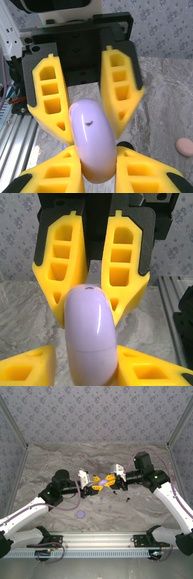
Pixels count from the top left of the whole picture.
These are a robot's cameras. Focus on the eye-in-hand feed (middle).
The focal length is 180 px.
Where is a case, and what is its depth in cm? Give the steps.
Pixel: (91, 338)
Edge pixels: (66, 340), (115, 335)
Apparent span = sqrt((115 - 66)^2 + (340 - 335)^2) = 49 px
Real span ≈ 1.9 cm
Distance from the camera = focal length * real span / apparent span = 180 * 1.9 / 49 = 7.0 cm
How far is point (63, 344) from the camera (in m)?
0.475
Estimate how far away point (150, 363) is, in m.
0.066
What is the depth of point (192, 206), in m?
0.551
